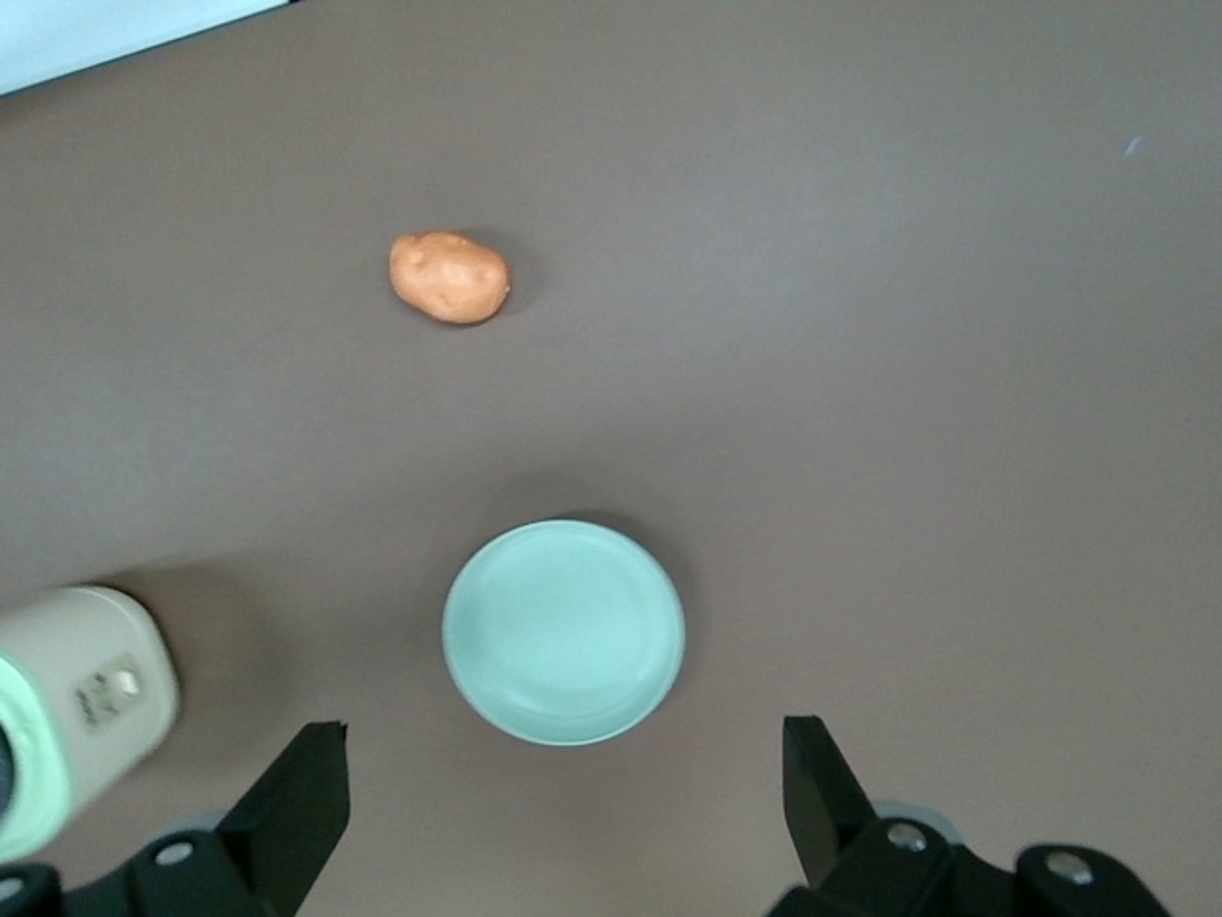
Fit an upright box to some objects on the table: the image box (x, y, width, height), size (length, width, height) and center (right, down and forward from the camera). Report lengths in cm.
1. turquoise plate: [443, 520, 242, 225], [19.8, 19.5, 2.1], [-4.0, 15.0, 63.4] cm

